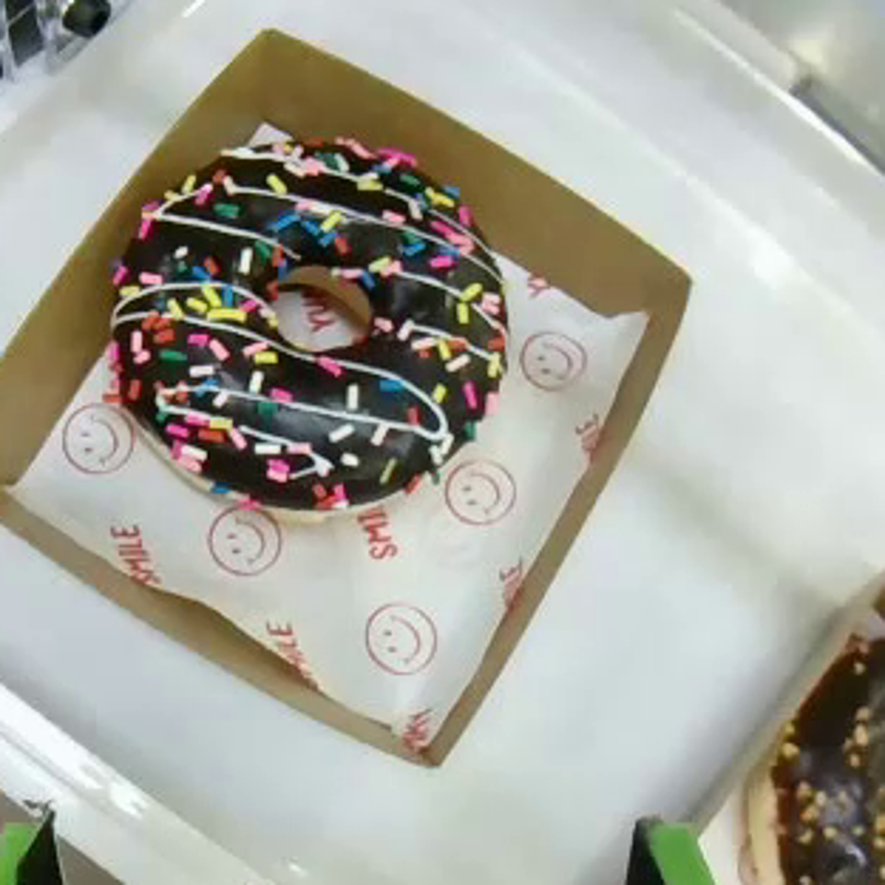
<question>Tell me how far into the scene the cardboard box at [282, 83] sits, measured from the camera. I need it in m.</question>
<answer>~0.25 m</answer>
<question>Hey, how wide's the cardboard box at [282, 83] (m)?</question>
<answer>~0.13 m</answer>
